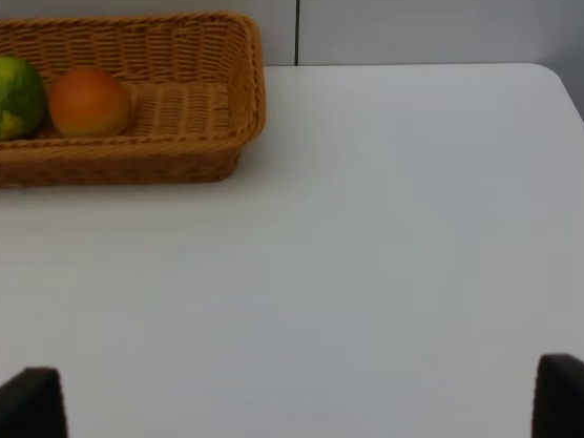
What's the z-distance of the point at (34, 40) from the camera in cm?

~61.4 cm.

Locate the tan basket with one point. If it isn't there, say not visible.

(242, 92)

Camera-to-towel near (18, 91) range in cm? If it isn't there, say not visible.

not visible

